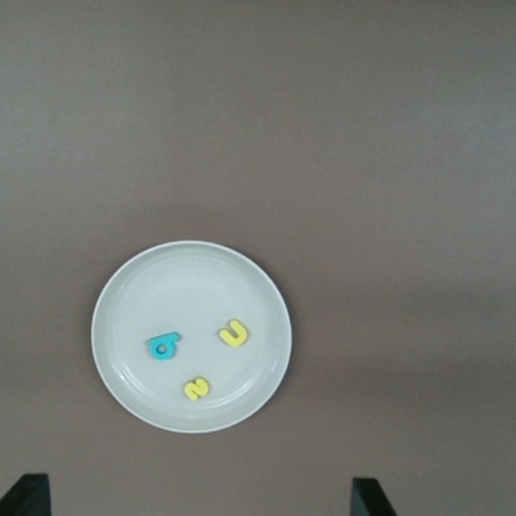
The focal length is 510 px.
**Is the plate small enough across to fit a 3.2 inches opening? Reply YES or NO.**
NO.

